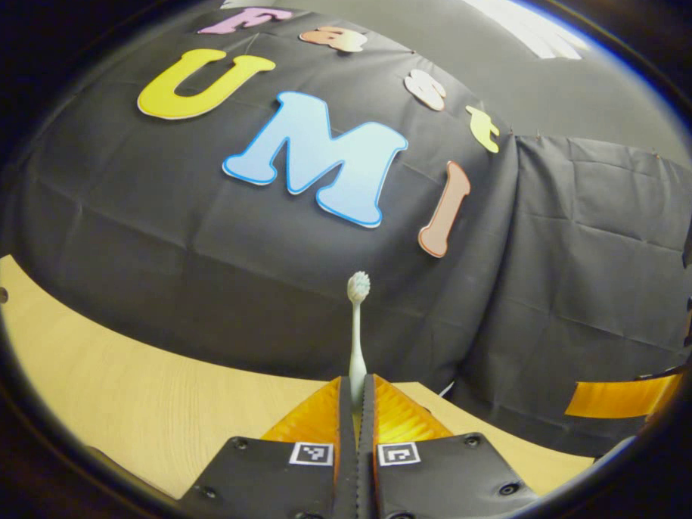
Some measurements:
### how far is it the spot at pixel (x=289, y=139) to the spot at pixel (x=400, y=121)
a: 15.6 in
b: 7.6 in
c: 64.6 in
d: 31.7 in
a

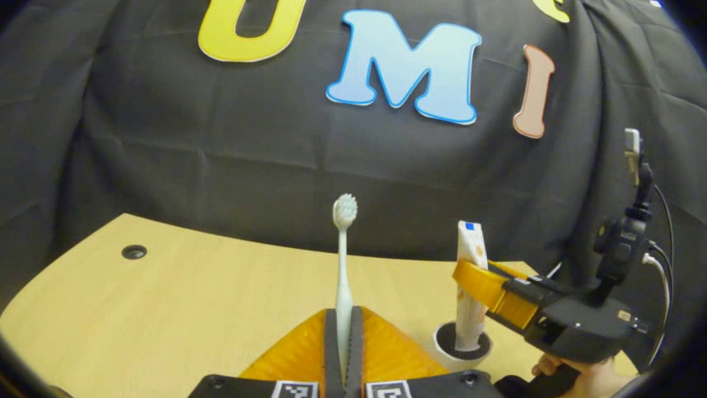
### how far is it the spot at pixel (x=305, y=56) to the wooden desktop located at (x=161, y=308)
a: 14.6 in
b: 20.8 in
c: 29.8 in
c

